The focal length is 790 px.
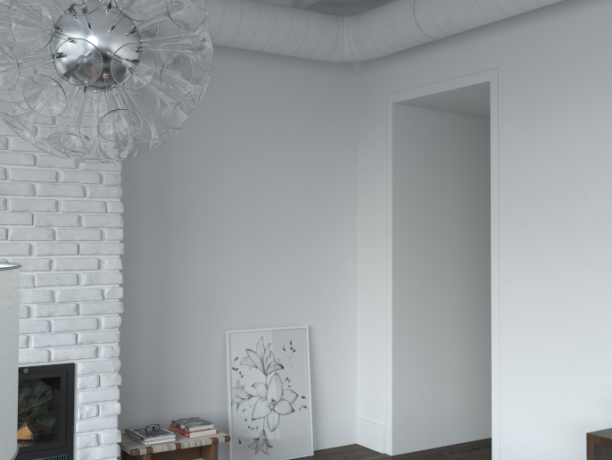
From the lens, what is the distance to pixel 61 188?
411 centimetres

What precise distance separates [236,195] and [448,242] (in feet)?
5.28

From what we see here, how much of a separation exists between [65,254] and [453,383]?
9.96ft

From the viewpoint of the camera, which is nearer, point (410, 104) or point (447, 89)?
point (447, 89)

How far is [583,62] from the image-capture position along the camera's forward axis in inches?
163

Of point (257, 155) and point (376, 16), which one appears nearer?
point (376, 16)

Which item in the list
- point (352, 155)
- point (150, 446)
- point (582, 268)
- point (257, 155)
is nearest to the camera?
point (582, 268)

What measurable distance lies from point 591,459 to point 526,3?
2243mm

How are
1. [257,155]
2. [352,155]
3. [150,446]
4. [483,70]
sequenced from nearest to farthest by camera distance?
[150,446]
[483,70]
[257,155]
[352,155]

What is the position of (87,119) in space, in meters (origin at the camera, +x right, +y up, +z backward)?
(-1.15, 0.59, -4.18)

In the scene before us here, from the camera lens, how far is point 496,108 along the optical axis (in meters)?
4.67

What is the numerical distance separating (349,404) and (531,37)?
9.45 feet

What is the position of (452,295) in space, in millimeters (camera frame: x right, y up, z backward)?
(1075, -476, -5804)

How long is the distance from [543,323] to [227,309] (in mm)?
2044

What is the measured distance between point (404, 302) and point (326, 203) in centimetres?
89

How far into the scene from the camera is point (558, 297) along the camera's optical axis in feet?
14.0

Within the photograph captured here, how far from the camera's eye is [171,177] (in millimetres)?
5065

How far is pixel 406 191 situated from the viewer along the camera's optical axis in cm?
558

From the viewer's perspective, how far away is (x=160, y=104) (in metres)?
2.08

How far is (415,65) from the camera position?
17.4ft

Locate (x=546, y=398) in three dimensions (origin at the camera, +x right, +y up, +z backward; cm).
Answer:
(131, -92, -434)

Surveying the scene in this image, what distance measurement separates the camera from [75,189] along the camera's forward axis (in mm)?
4143

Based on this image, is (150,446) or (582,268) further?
(150,446)
